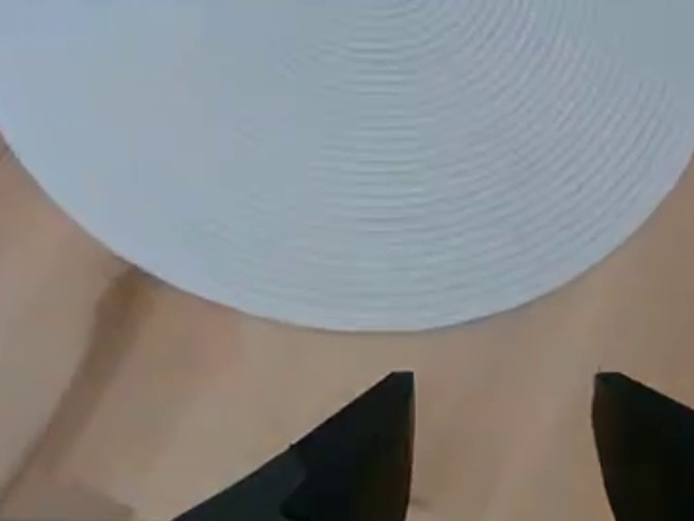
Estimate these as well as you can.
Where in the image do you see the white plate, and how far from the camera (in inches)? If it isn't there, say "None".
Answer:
334,117, 11.5 inches
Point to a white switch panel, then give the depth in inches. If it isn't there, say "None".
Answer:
None
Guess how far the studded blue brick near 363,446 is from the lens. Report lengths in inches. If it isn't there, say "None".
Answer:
None
